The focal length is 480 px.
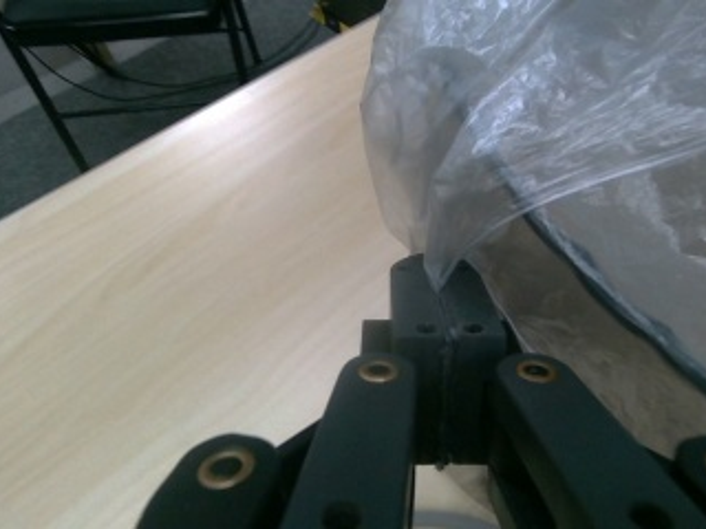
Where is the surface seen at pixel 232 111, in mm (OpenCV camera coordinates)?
(-107, -137, 436)

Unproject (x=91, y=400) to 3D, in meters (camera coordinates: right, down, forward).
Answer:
(-0.163, 0.085, 0.309)

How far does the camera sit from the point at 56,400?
30.9cm

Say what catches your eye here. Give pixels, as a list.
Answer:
- film (446,258)

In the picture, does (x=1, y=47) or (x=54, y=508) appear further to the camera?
(x=1, y=47)

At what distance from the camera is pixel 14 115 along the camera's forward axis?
4.549 feet

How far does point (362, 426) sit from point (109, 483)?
0.284 m

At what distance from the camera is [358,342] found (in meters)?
0.323

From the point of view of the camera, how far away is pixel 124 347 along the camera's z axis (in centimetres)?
32.6

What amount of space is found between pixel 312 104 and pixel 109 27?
74.1cm

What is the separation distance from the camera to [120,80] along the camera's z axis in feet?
4.623

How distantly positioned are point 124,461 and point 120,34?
942 millimetres

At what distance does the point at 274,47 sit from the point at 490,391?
5.384ft

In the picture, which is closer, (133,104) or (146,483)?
(146,483)

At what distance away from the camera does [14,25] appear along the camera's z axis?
0.936m

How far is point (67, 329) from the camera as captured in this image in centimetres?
33.3

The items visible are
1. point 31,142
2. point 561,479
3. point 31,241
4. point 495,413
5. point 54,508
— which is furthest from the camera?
point 31,142

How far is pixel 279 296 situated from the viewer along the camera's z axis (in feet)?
1.124
